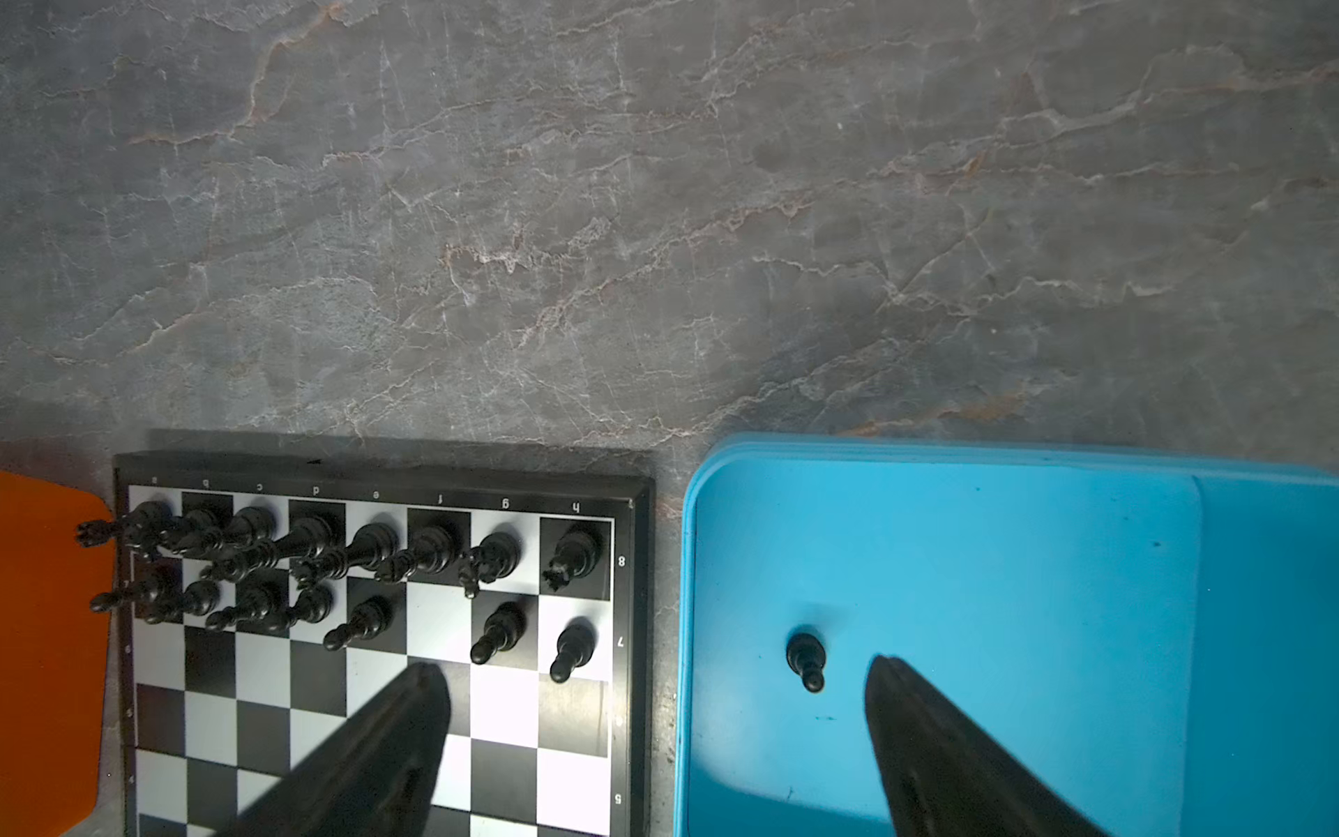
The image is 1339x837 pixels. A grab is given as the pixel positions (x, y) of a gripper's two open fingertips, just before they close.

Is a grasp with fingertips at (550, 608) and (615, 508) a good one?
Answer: Yes

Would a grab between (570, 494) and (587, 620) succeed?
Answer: Yes

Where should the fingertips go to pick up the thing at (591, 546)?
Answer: [[534, 590], [621, 517]]

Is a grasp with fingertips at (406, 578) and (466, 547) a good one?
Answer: Yes

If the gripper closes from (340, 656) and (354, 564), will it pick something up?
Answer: No

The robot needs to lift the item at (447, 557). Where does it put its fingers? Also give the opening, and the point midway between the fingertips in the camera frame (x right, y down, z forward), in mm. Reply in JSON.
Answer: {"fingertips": [[414, 496], [448, 605]], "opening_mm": 45, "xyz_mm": [-94, 53, 197]}

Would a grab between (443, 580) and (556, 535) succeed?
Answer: No

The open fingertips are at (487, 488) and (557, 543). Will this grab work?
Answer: No

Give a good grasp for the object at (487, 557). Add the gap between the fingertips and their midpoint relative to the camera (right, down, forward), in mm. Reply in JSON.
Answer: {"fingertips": [[490, 517], [502, 596]], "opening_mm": 31, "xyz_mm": [-65, 54, 193]}

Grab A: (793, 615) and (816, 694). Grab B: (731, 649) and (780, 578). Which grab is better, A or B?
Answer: A

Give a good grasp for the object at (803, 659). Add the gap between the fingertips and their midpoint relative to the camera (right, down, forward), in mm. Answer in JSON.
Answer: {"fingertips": [[782, 693], [837, 626]], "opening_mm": 35, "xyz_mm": [62, 92, 189]}

